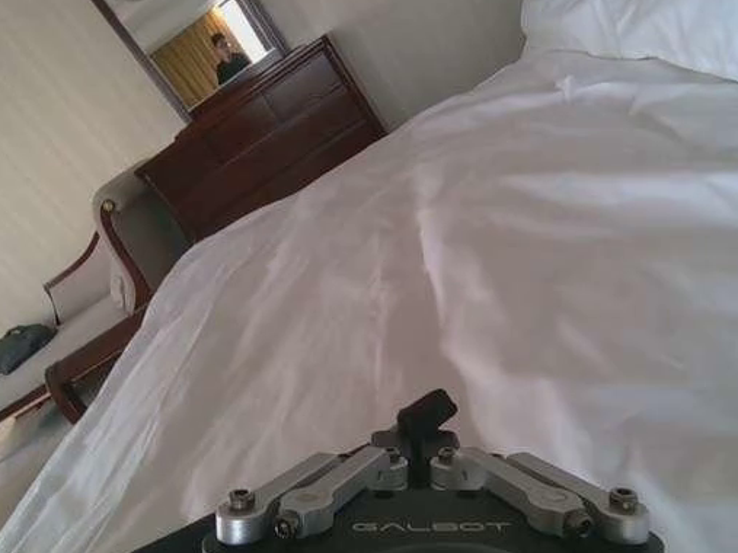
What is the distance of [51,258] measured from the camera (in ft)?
11.649

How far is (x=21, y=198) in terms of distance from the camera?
3405mm

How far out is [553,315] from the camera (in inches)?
16.87

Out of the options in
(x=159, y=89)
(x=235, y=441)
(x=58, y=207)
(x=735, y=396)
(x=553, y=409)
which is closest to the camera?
(x=735, y=396)

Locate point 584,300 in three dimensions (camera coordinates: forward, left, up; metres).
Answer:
(0.425, -0.163, -0.018)

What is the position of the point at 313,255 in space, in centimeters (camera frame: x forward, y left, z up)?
(89.0, 8.5, 3.2)

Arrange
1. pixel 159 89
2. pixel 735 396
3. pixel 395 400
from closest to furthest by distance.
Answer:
pixel 735 396
pixel 395 400
pixel 159 89

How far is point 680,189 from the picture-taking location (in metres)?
0.468

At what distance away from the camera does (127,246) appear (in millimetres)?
2783

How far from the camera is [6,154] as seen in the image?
3304 mm

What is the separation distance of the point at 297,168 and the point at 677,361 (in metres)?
2.660

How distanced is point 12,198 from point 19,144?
335mm

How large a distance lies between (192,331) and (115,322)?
2.266 metres

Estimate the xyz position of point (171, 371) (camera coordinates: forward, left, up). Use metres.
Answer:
(0.810, 0.281, -0.136)

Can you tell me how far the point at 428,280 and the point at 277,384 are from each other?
196 millimetres

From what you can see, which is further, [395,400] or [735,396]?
[395,400]

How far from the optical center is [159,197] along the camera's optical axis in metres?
2.943

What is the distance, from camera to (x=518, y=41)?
10.021 feet

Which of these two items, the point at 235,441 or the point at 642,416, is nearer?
the point at 642,416

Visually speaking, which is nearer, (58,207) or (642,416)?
(642,416)

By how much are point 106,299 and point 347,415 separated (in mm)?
3232

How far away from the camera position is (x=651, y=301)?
38.6 cm

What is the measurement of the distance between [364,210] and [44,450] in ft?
9.621
